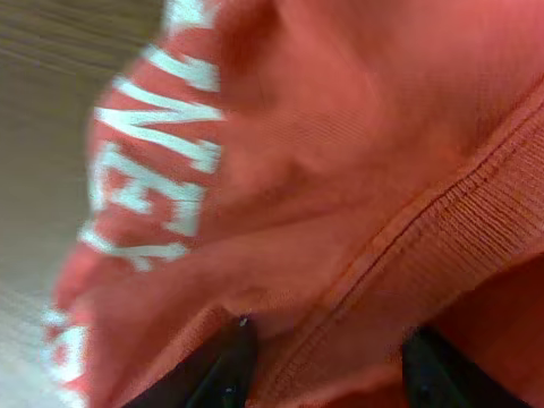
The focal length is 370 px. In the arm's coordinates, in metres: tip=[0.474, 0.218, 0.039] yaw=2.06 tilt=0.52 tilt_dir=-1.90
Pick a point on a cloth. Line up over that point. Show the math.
Cloth: at (387, 164)
Where the gripper would land: (330, 332)
Error right in the image ~ 0.012 m
Error up in the image ~ 0.044 m
Image right, in the arm's axes = (cos(yaw), sin(yaw)) = (cos(2.06), sin(2.06)) = (-0.470, 0.883)
Image up, in the arm's axes = (-sin(yaw), cos(yaw)) = (-0.883, -0.470)
Move = error right * image right + error up * image up = 0.012 * (-0.470, 0.883) + 0.044 * (-0.883, -0.470) = (-0.044, -0.010) m
Target = tip + move = (0.474, 0.218) + (-0.044, -0.010) = (0.430, 0.208) m
Distance to move = sqrt((-0.044)**2 + (-0.010)**2) = 0.045 m
Lined up before moving (within 0.02 m)? 0.045 >= 0.02, so no
